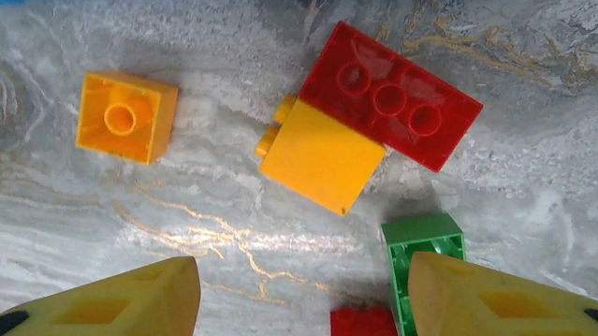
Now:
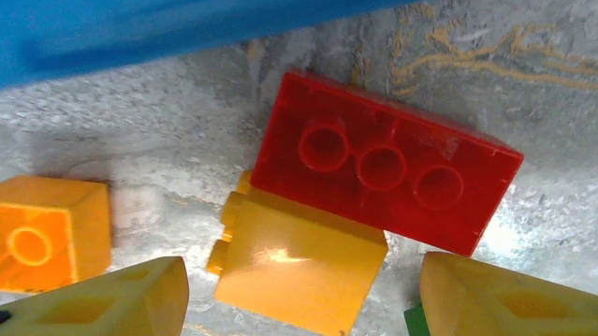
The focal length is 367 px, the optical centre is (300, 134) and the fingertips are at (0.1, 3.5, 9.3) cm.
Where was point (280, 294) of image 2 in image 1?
[305, 173]
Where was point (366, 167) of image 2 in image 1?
[379, 98]
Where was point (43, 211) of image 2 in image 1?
[139, 91]
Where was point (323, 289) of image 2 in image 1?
[335, 174]
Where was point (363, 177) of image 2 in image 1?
[376, 104]
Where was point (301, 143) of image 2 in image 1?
[339, 72]
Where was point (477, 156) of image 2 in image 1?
[453, 102]
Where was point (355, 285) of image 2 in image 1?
[357, 175]
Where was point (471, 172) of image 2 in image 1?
[447, 113]
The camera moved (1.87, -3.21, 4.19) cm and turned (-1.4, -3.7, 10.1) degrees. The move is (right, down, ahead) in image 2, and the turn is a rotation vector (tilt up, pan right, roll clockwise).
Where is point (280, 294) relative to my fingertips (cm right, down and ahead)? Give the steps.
Match in image 1: (305, 173)
Lens distortion: small
With the camera's turn undone = (305, 173) rotated by (1.4, 3.7, -10.1) degrees = (335, 161)
Parallax in y = 161 - 294 = -133 px
Pixels from centre = 161 - 134 = 27 px
Depth = (focal length * move down - pixels from centre * move ahead) / parallax = (367 * (-3.21) - 27 * 4.19) / (-133) = (-1178.07 - 113.13) / (-133) = -1291.2 / (-133) = 9.7 cm
Right of the camera = (x - centre x) * depth / focal length = (280 - 300) * 9.7 / 367 = -0.5 cm
Down from the camera = (y - centre y) * depth / focal length = (294 - 134) * 9.7 / 367 = 4.2 cm
Offset = (right, down, depth) - fingertips = (-0.5, 4.2, 9.7) - (0.1, 3.5, 9.3) = (-0.6, 0.7, 0.4) cm
Is that point where the fingertips would close? yes
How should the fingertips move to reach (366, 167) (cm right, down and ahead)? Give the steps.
Match in image 1: (379, 98)
Lens distortion: small
With the camera's turn undone = (379, 98) rotated by (1.4, 3.7, -10.1) degrees = (396, 73)
Parallax in y = 73 - 167 = -94 px
Pixels from centre = 73 - 134 = -61 px
Depth = (focal length * move down - pixels from centre * move ahead) / parallax = (367 * (-3.21) - (-61) * 4.19) / (-94) = (-1178.07 - (-255.59)) / (-94) = -922.48 / (-94) = 9.8 cm
Right of the camera = (x - centre x) * depth / focal length = (366 - 300) * 9.8 / 367 = 1.8 cm
Down from the camera = (y - centre y) * depth / focal length = (167 - 134) * 9.8 / 367 = 0.9 cm
Offset = (right, down, depth) - fingertips = (1.8, 0.9, 9.8) - (0.1, 3.5, 9.3) = (1.7, -2.6, 0.5) cm
Is that point where the fingertips would close? no
